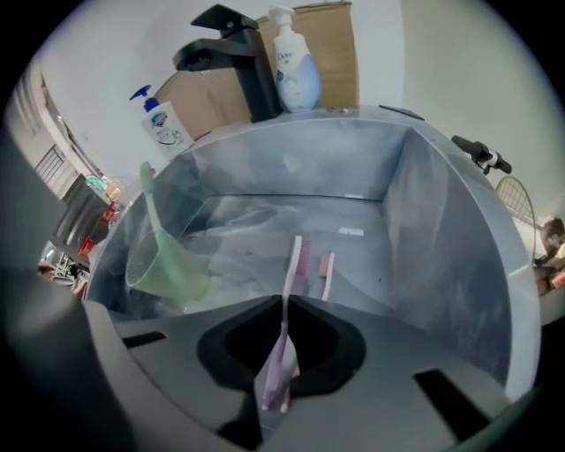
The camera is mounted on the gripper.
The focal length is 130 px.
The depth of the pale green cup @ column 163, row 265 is 11.0 cm.
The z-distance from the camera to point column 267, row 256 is 19.1 cm.
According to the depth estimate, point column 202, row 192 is 31.0 cm from the camera.
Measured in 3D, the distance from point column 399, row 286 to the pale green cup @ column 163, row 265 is 25.9 cm.
